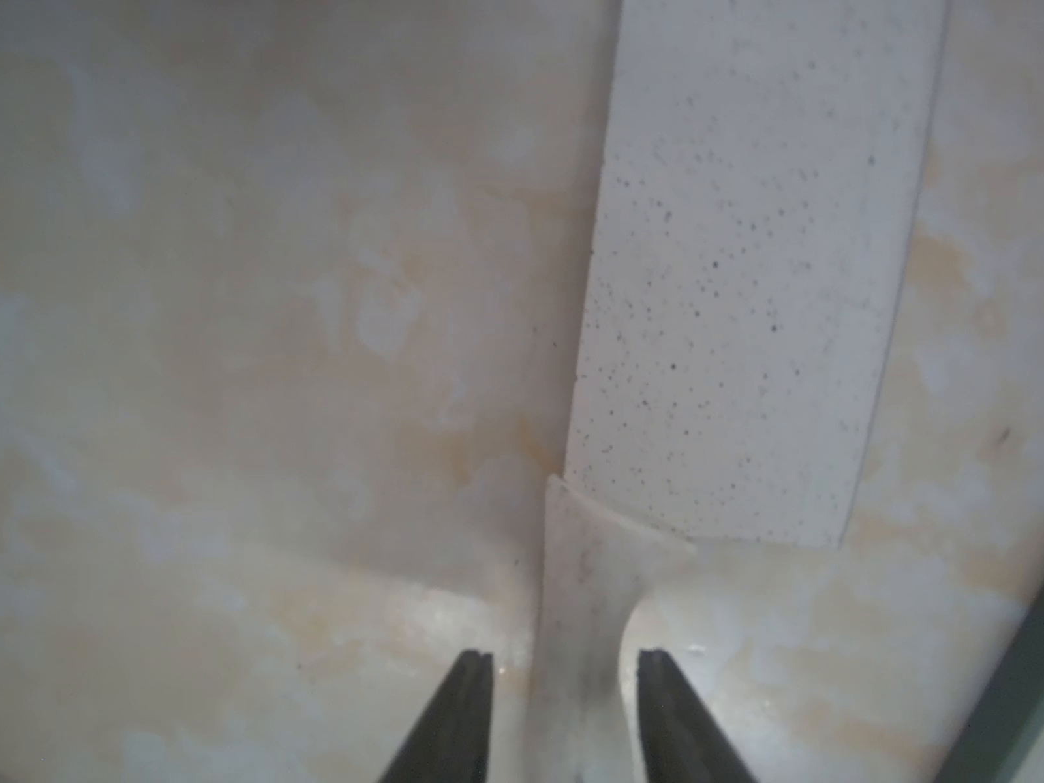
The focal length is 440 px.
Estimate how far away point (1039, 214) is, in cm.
9.3
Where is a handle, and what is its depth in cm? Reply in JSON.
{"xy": [577, 650], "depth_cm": 10.6}
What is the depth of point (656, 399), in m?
0.10
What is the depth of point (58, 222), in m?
0.10
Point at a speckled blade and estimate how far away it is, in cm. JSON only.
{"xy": [742, 306], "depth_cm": 9.5}
